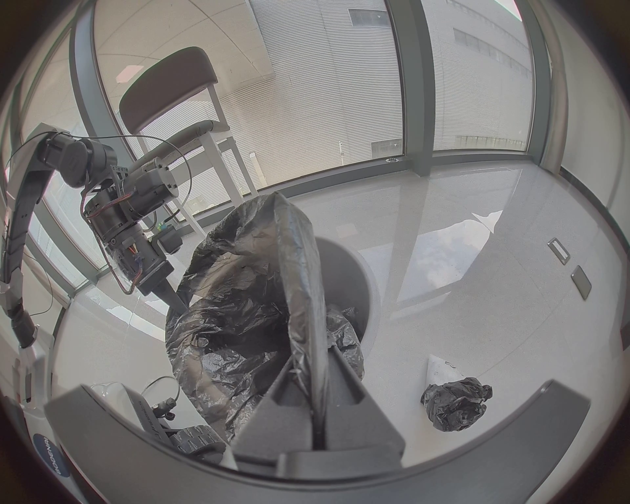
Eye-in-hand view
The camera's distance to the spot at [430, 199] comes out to 24 in.
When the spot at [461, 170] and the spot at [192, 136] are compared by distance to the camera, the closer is the spot at [192, 136].
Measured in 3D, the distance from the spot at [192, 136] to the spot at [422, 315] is 24 in.
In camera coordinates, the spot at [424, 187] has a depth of 26 in.
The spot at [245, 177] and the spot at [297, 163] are 11 in apart.
